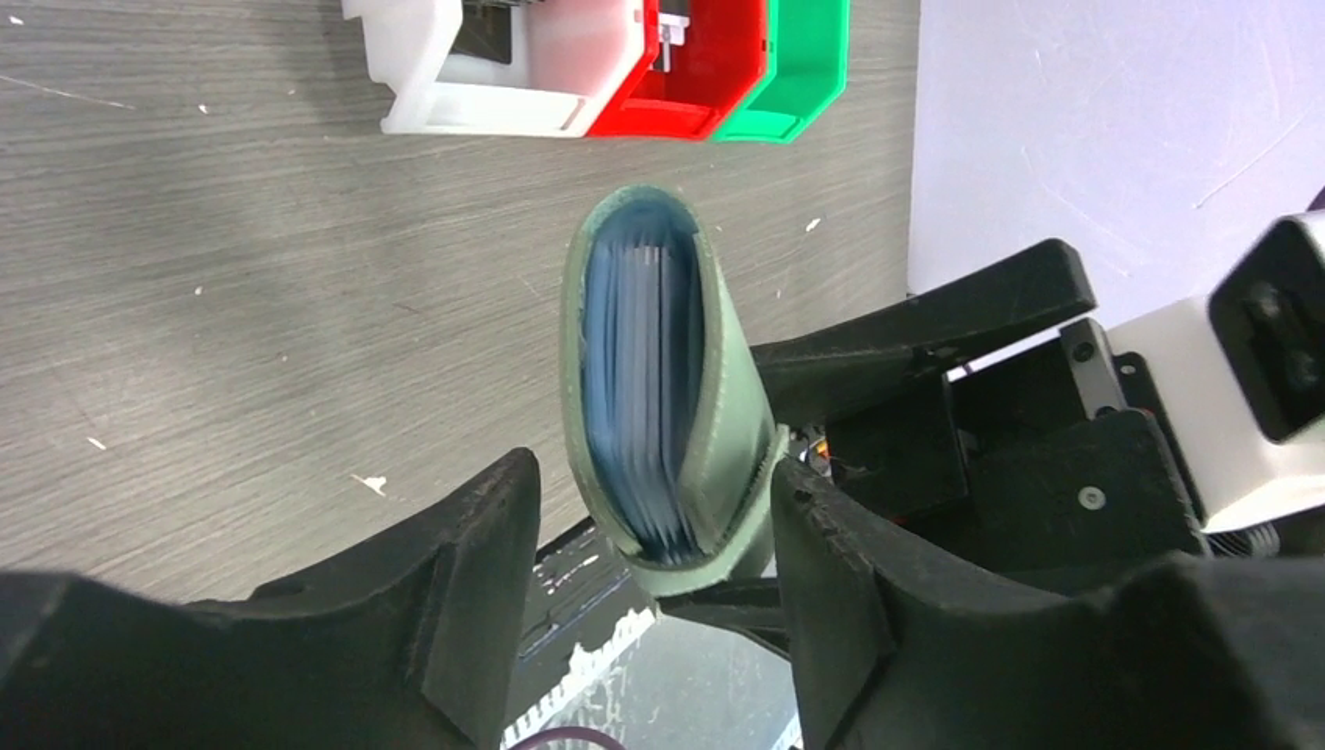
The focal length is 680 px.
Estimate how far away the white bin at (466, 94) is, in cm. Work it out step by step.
Physical size ≈ 12.6 cm
Edge pixels: (369, 68), (630, 68)
Size in pixels = 630 - 369 = 261 px
Distance from the camera = focal length · physical size / size in pixels = 680 · 12.6 / 261 = 32.8 cm
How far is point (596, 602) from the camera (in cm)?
51.2
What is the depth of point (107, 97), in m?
0.24
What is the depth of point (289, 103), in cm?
29.2
